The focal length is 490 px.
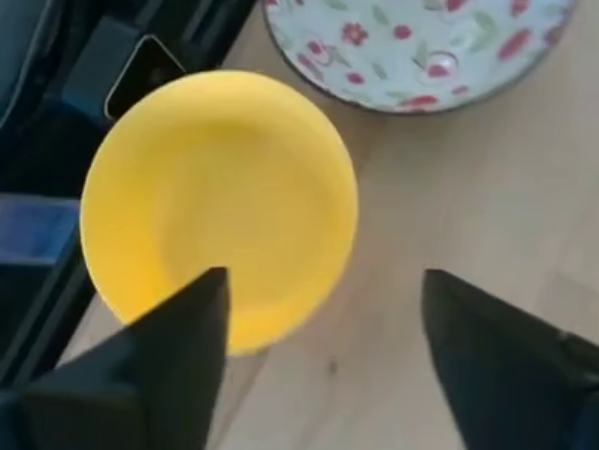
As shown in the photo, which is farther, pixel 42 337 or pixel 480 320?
pixel 42 337

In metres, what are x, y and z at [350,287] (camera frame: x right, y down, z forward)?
(0.026, 0.032, 0.252)

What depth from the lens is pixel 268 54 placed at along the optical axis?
0.950 feet

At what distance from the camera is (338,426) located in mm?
240

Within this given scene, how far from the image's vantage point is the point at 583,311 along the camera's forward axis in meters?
0.228

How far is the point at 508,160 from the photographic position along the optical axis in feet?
0.815

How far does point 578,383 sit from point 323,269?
15.9 centimetres

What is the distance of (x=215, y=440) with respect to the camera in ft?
0.817

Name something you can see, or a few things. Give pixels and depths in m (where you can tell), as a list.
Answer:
- yellow bowl (218, 211)
- floral bowl (423, 20): 0.247 m

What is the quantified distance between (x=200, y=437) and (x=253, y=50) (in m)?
0.250

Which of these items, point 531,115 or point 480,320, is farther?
point 531,115

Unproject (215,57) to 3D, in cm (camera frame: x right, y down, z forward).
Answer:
(-4.9, -9.8, 28.7)

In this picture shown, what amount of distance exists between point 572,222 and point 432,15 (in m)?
0.121

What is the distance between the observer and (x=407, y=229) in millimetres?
252

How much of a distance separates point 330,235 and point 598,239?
0.125m

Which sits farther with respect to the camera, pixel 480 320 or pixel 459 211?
pixel 459 211

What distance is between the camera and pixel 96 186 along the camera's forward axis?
23.3cm

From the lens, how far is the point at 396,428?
0.769 ft
